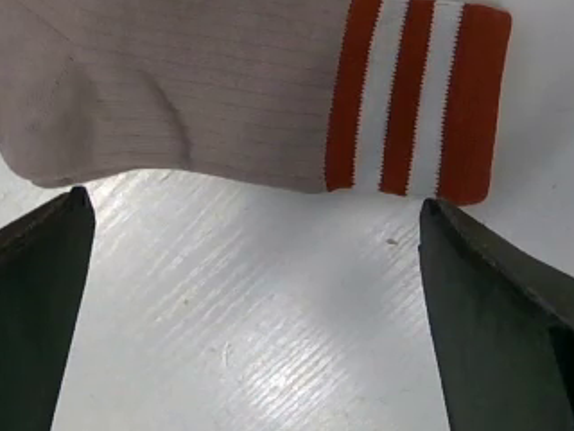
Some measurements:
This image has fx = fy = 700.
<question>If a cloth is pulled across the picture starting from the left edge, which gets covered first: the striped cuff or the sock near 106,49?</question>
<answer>the sock</answer>
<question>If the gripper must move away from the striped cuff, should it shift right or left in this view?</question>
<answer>left</answer>
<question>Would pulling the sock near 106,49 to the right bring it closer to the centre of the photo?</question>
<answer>yes</answer>
